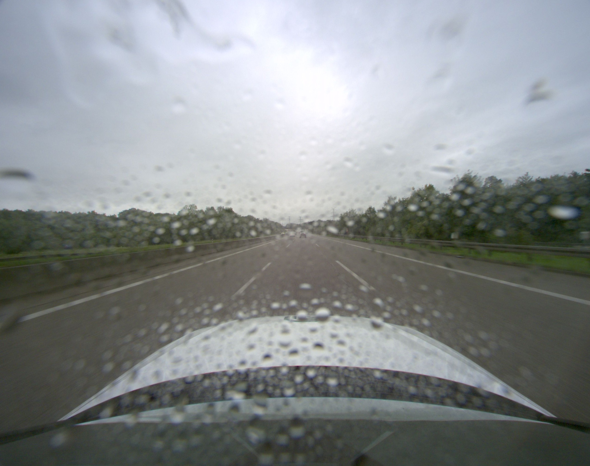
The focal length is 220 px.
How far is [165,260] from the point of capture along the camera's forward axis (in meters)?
12.0

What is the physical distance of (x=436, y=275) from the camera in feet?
24.1

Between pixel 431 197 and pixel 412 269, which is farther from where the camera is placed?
pixel 431 197

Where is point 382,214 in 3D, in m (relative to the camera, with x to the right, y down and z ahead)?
(17.03, -3.49, 44.86)

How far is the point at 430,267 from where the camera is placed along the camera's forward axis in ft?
29.9

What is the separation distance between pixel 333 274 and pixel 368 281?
1.60 m

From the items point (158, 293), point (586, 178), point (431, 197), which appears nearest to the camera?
point (158, 293)

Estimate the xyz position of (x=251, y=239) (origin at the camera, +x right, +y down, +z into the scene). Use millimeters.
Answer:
(-7097, 1151, 32720)

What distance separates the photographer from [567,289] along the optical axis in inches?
213

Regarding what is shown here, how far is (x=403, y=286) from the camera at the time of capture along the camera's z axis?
6.03m

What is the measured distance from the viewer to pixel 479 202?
68.1 feet

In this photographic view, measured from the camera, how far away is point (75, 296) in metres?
5.62

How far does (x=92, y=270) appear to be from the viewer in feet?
25.7

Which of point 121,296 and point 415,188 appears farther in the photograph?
point 415,188

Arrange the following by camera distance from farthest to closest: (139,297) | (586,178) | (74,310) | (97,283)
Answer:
(586,178), (97,283), (139,297), (74,310)

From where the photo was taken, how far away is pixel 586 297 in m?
4.75

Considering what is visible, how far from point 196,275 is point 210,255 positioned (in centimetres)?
835

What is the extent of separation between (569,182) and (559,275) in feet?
180

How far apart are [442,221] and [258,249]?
60.2ft

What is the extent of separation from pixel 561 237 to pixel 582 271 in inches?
1999

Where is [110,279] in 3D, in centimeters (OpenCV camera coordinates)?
(-677, 170, 793)

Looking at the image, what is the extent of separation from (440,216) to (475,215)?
143 inches

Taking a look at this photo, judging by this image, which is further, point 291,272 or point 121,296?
point 291,272
